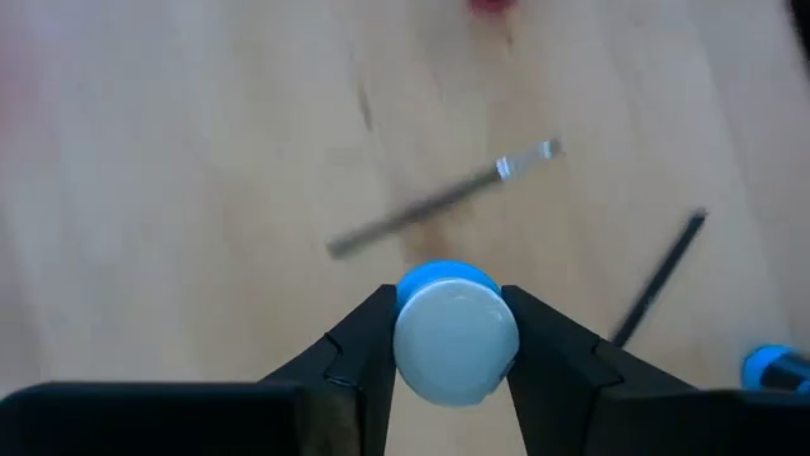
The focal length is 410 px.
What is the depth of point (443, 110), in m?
0.23
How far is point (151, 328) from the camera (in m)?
0.25
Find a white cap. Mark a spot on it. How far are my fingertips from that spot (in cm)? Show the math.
Where the fingertips would meet: at (446, 303), depth ≈ 11.0 cm
White cap: at (408, 332), depth ≈ 8.5 cm
Ahead = object depth - fingertip depth = 8.5 - 11.0 = -2.5 cm
Right of the fingertips ≈ -1.0 cm
Down from the fingertips ≈ 0.2 cm
Straight-line distance = sqrt(ahead^2 + right^2 + down^2) = sqrt((-2.5)^2 + (-1.0)^2 + 0.2^2) = 2.7 cm
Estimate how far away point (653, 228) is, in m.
0.22
